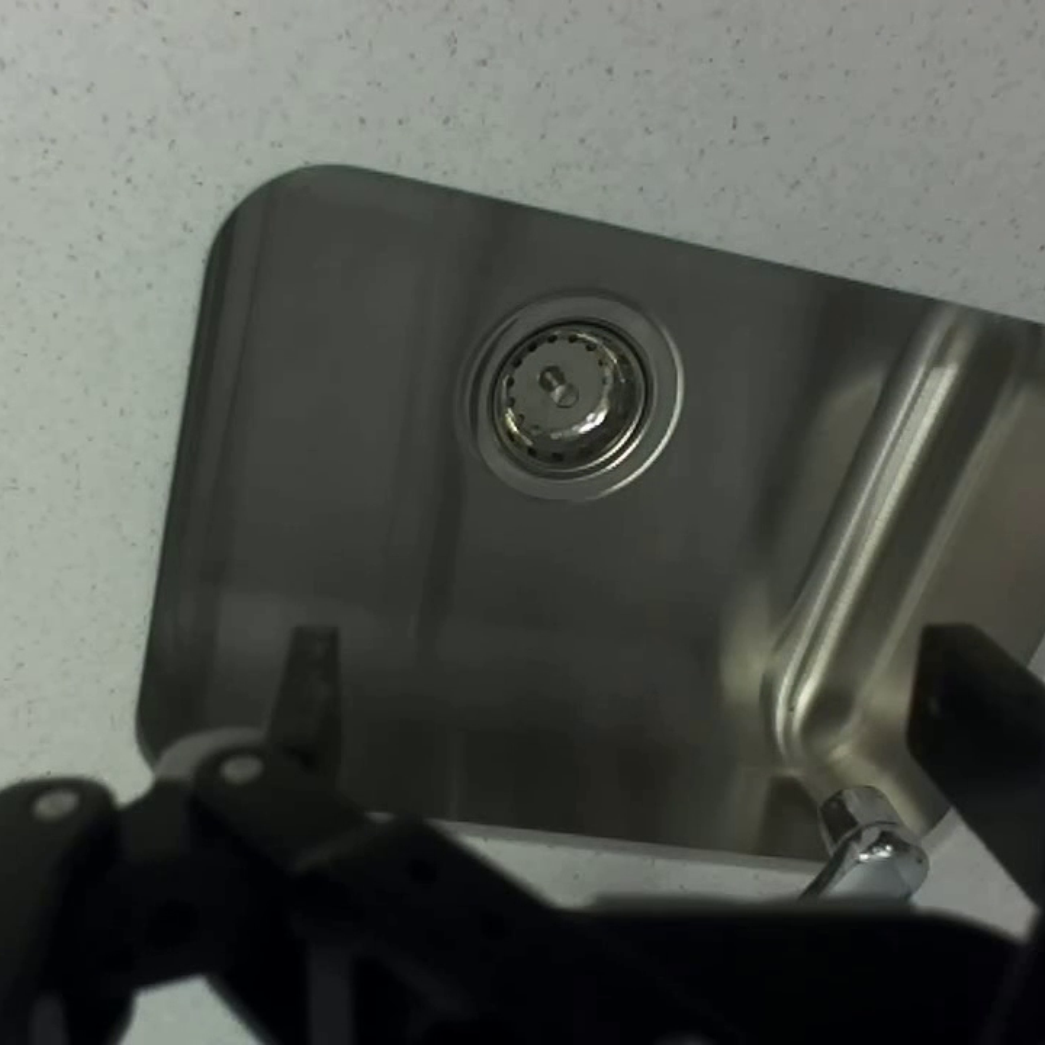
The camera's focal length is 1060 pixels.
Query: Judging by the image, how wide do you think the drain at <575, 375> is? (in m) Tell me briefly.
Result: The real-world width of the drain at <575, 375> is close to 0.114 m.
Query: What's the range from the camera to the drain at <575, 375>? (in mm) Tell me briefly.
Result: Relative to the camera, the drain at <575, 375> sits at a depth of 568 mm.
